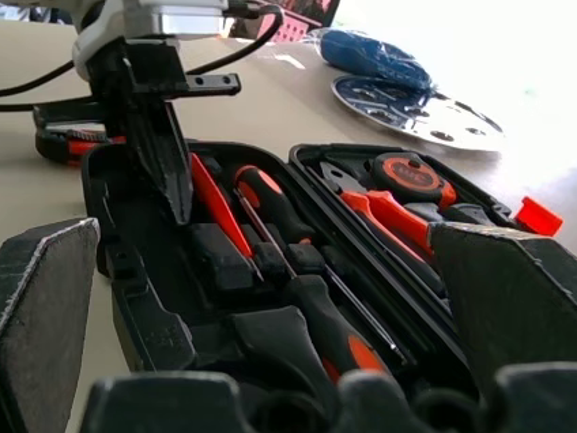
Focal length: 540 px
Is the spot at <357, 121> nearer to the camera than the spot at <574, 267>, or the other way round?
The spot at <574, 267>
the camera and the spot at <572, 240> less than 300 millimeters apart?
No
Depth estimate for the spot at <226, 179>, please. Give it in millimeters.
363 millimeters
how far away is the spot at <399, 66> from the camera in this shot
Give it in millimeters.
681 millimeters
